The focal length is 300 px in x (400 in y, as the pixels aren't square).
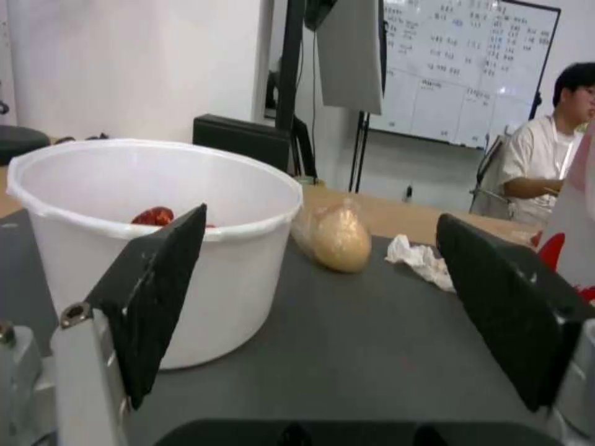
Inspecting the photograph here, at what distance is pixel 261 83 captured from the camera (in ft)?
2.876

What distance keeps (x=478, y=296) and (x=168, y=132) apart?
2.479 feet

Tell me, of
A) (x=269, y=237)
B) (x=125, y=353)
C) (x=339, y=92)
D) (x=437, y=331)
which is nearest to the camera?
(x=125, y=353)

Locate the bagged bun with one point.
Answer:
(334, 235)

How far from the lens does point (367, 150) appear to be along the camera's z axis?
116.01 inches

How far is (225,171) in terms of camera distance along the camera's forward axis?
0.372 meters

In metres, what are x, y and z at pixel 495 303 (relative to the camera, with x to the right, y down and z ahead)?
(0.062, 0.019, 0.094)

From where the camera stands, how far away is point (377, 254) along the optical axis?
0.461m

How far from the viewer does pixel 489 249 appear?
0.313 feet

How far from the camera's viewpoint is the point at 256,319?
25.5 centimetres

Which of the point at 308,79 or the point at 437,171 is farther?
the point at 437,171

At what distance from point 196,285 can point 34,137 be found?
1.904 feet

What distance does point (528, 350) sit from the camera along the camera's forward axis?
3.24 inches

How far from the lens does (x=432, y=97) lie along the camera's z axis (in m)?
2.815

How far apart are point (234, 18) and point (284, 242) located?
0.576m

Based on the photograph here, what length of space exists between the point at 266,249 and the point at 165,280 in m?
0.132

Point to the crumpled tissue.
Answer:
(421, 260)

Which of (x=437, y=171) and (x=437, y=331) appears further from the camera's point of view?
(x=437, y=171)

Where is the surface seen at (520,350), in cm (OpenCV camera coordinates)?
(6.4, 2.7, 8.5)
